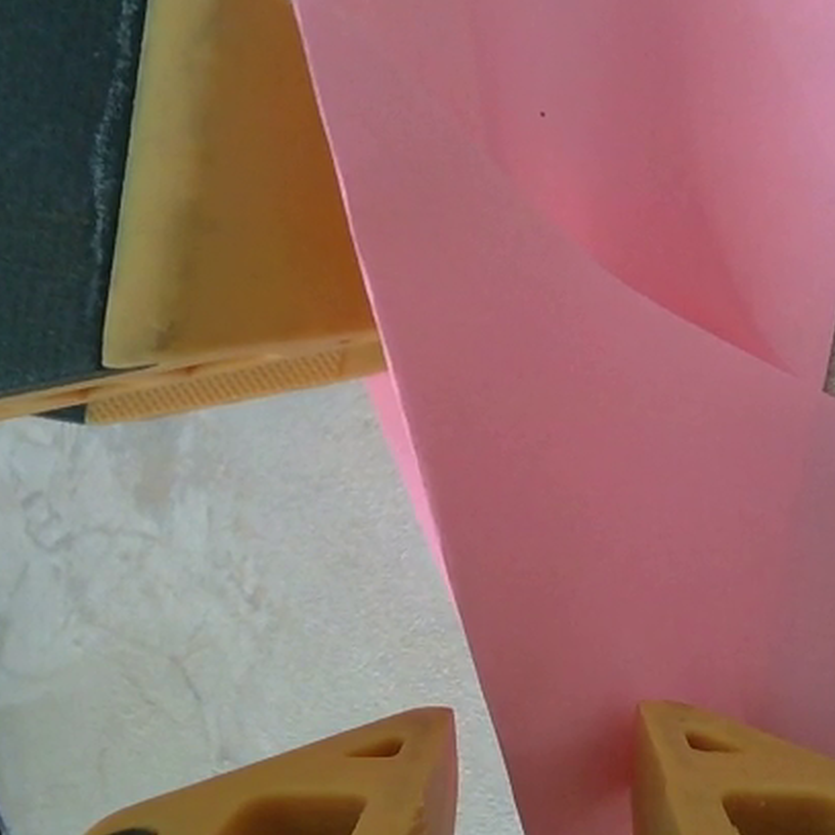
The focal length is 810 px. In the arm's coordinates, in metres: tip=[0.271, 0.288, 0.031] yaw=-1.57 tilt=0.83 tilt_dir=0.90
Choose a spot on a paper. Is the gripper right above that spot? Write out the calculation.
Paper: pixel (666, 520)
Spot straight below the gripper: (547, 740)
Error right in the image ≈ 0.012 m
Error up in the image ≈ 0.026 m
Image right, in the arm's axes = (cos(yaw), sin(yaw)) = (cos(-1.57), sin(-1.57)) = (0.001, -1.000)
Image up, in the arm's axes = (-sin(yaw), cos(yaw)) = (1.000, 0.001)
Move = error right × image right + error up × image up = 0.012 × (0.001, -1.000) + 0.026 × (1.000, 0.001) = (0.026, -0.012) m
Target = tip + move = (0.271, 0.288) + (0.026, -0.012) = (0.297, 0.276) m
Distance to move = √(0.026² + (-0.012)²) = 0.029 m
Lined up (within 0.02 m)? 0.029 ≥ 0.02, so no
